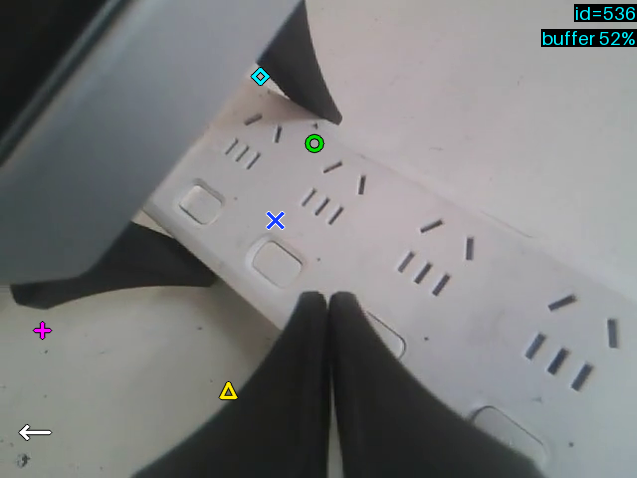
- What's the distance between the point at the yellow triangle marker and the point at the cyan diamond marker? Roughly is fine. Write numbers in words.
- Fifteen centimetres.
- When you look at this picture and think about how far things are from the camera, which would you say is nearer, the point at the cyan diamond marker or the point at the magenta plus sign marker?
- The point at the magenta plus sign marker.
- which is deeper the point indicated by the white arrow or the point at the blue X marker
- The point indicated by the white arrow.
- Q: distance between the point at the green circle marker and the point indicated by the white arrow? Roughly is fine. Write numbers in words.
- Sixteen centimetres.
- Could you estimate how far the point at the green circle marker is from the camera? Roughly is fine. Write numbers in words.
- Seventeen centimetres.
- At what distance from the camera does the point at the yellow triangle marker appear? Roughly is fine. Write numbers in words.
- Seventeen centimetres.
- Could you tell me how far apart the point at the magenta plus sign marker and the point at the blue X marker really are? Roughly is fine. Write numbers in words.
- Twelve centimetres.
